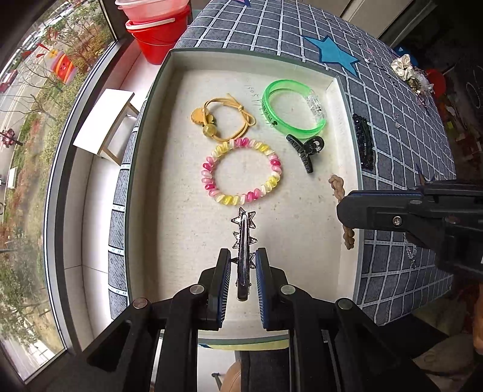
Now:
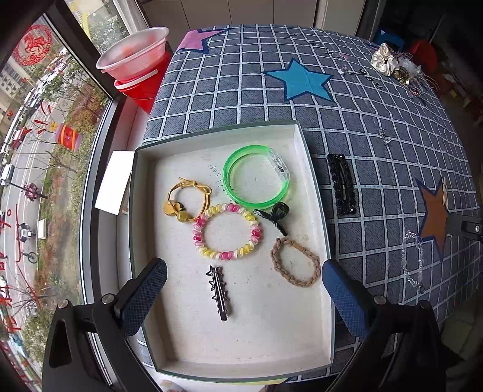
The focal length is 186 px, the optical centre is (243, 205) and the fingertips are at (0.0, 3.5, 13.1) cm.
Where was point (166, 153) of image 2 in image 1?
[200, 64]
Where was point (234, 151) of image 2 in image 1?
[276, 80]
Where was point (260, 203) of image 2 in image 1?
[297, 129]
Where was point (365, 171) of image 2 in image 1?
[380, 140]
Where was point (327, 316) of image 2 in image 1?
[349, 264]
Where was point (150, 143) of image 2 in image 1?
[187, 49]
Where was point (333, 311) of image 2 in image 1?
[360, 260]
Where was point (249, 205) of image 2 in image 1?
[287, 128]
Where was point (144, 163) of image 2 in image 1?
[171, 70]
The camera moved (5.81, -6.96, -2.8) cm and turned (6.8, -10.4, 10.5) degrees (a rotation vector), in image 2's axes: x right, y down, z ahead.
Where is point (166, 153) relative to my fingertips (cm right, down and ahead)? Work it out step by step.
In image 1: (200, 64)
Lens distortion: too large to triangulate
Depth by eye: about 23.1 cm
Right of the camera: about -10.5 cm
Down from the camera: about -7.2 cm
From the fingertips = (right, down, depth) - fingertips = (-10.5, -7.2, 23.1) - (0.0, 3.5, 13.1) = (-10.5, -10.7, 10.0) cm
Is that point where the fingertips would close? no
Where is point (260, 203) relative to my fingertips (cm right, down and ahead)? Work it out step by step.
In image 1: (297, 129)
Lens distortion: too large to triangulate
Depth by eye: about 20.2 cm
Right of the camera = (x - centre x) * depth / focal length = (260 - 243) * 20.2 / 186 = 1.8 cm
Down from the camera = (y - centre y) * depth / focal length = (203 - 205) * 20.2 / 186 = -0.2 cm
From the fingertips = (right, down, depth) - fingertips = (1.8, -0.2, 20.2) - (0.0, 3.5, 13.1) = (1.8, -3.7, 7.1) cm
Is that point where the fingertips would close? no
